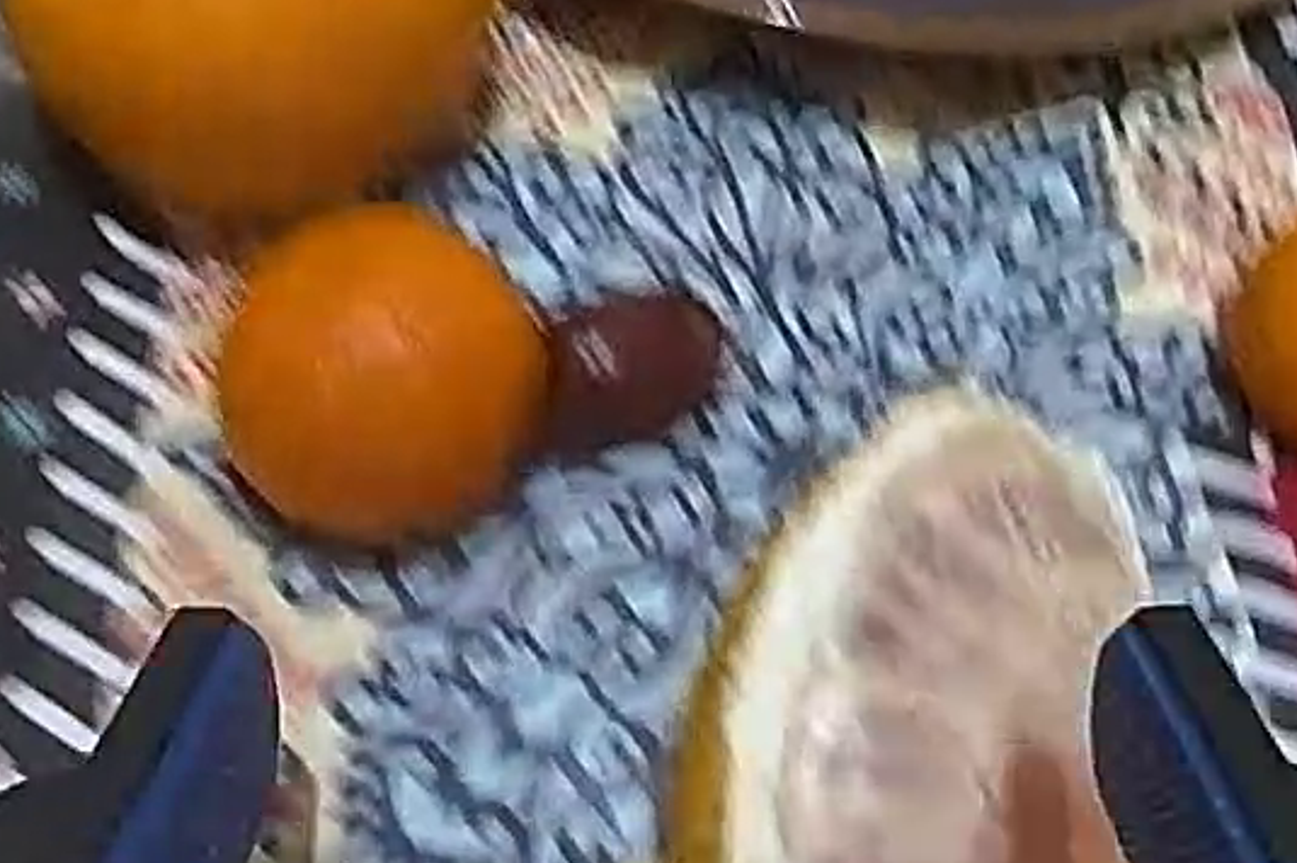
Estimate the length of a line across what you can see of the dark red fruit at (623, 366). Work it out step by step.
Real size ≈ 1.8 cm
Edge pixels: (605, 300), (645, 442)
Size in the image = sqrt((645 - 605)^2 + (442 - 300)^2) = 148 px
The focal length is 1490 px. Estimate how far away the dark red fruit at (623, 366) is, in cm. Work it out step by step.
Distance = focal length * real size / size in the image = 1490 * 1.8 / 148 = 18.1 cm
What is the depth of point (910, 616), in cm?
14.8
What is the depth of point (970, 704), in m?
0.145
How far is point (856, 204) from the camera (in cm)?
20.8
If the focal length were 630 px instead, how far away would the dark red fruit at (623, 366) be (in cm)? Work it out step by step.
Distance = focal length * real size / size in the image = 630 * 1.8 / 148 = 7.7 cm
